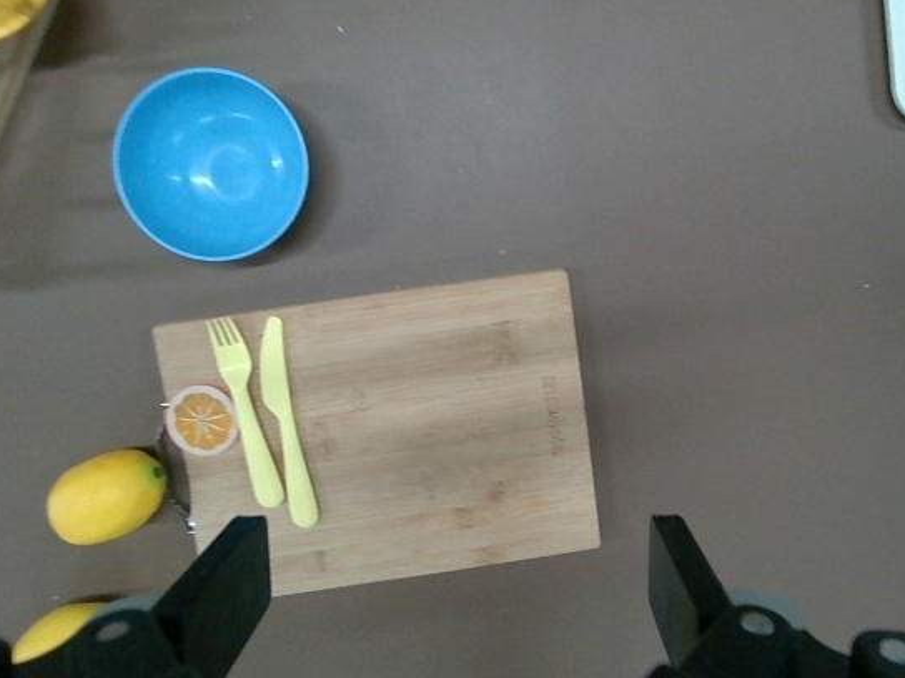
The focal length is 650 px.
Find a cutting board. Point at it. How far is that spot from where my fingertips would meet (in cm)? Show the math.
Where the fingertips would meet: at (460, 529), depth ≈ 16.4 cm
Cutting board: at (438, 396), depth ≈ 51.7 cm
Ahead = object depth - fingertip depth = 51.7 - 16.4 = 35.3 cm
Right of the fingertips ≈ -4.0 cm
Down from the fingertips ≈ 2.6 cm
Total distance = √(ahead² + right² + down²) = √(35.3² + (-4.0)² + 2.6²) = 35.6 cm
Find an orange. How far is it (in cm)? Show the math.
Pixel: (202, 419)
Opposite edges: (165, 420), (235, 420)
Apparent span = 235 - 165 = 70 px
True span ≈ 5.5 cm
Depth = focal length × true span / apparent span = 650 × 5.5 / 70 = 51.1 cm
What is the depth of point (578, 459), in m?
0.530
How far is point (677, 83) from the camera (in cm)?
51.2
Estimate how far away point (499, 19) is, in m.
0.500
